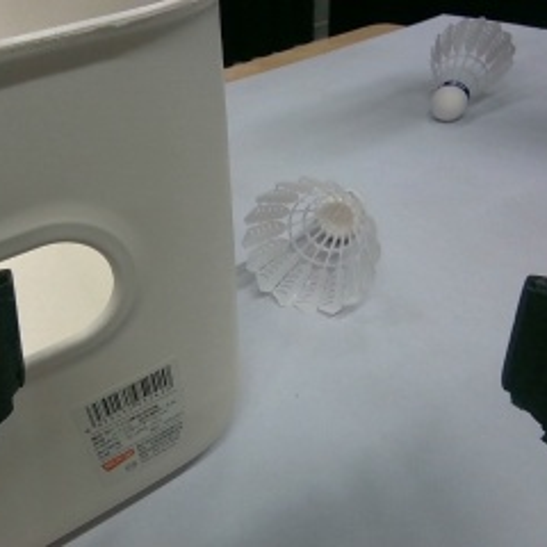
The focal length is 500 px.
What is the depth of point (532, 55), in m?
0.479
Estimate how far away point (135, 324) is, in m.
0.122
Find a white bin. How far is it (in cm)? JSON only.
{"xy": [26, 140], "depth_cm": 8.5}
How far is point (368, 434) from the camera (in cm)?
18.3
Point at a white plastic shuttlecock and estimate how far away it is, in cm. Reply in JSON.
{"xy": [311, 233], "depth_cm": 27.2}
